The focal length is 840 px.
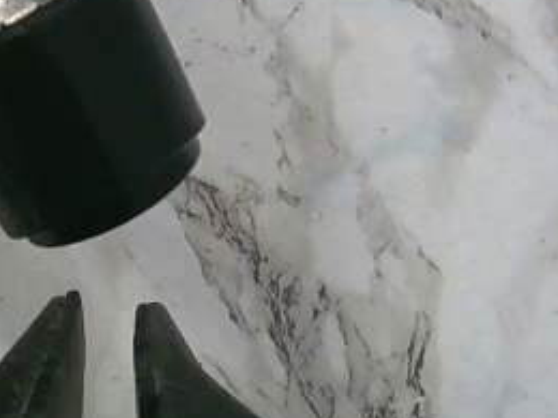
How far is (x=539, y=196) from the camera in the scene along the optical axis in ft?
0.867

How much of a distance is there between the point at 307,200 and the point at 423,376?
0.059 metres

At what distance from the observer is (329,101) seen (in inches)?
9.98

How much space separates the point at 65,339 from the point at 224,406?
0.037 m

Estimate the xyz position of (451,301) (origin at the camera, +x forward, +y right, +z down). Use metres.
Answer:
(0.251, 0.048, 0.026)

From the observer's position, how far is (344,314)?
9.53 inches

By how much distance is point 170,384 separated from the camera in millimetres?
101

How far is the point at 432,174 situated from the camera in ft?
0.843

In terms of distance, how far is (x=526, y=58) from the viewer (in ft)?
0.893

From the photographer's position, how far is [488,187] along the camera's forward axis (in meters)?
0.261

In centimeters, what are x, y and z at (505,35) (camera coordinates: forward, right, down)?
(27.2, 6.8, -5.3)

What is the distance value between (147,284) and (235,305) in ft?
0.083

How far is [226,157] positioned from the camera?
0.796 ft

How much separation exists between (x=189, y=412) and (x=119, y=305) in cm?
13.8

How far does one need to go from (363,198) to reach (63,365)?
146 millimetres

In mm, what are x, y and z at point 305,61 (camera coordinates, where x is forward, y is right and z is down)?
(254, 7, -44)

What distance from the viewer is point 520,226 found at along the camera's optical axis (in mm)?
261
